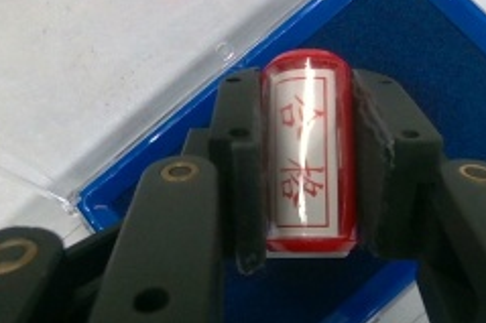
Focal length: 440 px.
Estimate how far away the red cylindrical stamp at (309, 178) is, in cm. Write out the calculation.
Real span ≈ 4.9 cm
Edge pixels: (305, 49), (312, 254)
Apparent span = √((312 − 305)² + (254 − 49)²) = 205 px
Depth = focal length × real span / apparent span = 440 × 4.9 / 205 = 10.5 cm
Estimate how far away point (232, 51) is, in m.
0.155
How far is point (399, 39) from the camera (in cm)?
13.5
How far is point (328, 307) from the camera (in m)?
0.124
